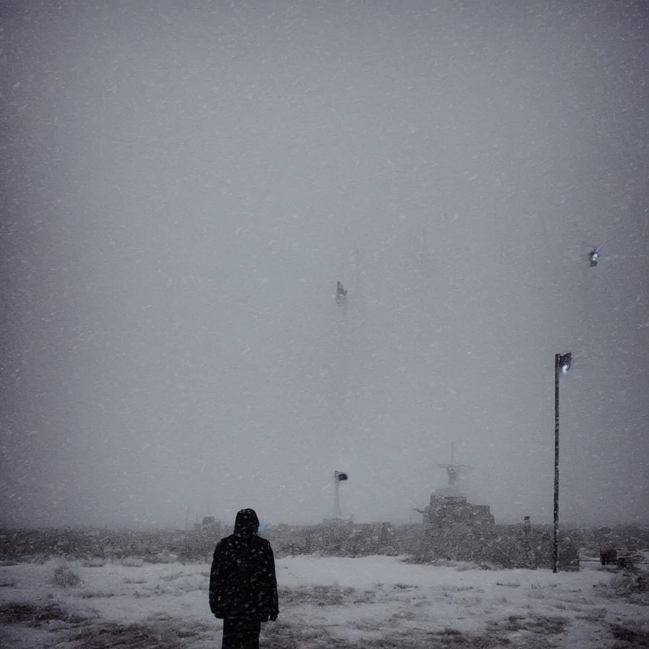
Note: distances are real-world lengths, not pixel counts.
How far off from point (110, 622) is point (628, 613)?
1201cm

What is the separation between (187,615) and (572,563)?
1445 centimetres

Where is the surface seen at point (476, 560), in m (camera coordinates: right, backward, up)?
(7.13, -18.62, -11.04)

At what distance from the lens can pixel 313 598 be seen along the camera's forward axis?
11.7 metres

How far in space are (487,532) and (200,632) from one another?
16.1 meters

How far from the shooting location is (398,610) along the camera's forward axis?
33.1 ft

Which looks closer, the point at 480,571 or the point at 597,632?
the point at 597,632

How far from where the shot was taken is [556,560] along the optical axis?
1497 centimetres

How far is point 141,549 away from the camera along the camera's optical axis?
2300cm

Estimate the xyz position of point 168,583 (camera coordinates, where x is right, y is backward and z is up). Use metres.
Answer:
(-5.50, -14.02, -9.11)

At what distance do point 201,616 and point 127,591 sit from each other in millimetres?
4702

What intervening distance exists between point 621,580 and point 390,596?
7633 mm

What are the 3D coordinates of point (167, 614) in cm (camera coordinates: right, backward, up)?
(-390, -986, -718)

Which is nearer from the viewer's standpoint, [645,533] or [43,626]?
[43,626]

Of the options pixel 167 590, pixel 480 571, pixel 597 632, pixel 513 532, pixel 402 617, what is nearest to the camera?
pixel 597 632

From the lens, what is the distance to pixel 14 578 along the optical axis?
14.0 m

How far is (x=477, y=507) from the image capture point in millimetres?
22484

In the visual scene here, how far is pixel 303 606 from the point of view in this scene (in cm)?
1076

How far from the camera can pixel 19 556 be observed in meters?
20.5

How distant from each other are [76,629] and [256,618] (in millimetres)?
7066

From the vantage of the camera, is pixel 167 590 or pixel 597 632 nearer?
pixel 597 632

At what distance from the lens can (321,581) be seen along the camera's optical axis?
47.7ft

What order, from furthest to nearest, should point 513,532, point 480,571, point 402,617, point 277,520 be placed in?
1. point 277,520
2. point 513,532
3. point 480,571
4. point 402,617
